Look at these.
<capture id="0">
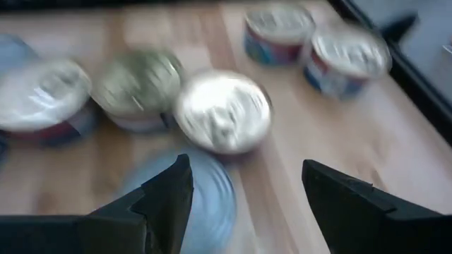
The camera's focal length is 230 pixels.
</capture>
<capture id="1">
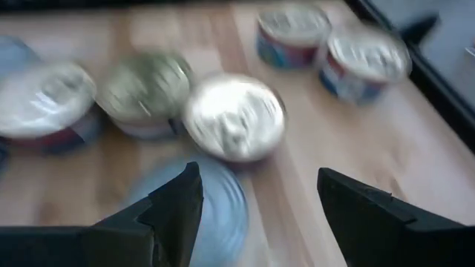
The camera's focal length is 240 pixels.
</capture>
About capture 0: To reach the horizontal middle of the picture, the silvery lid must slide right.
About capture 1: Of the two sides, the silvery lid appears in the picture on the left.
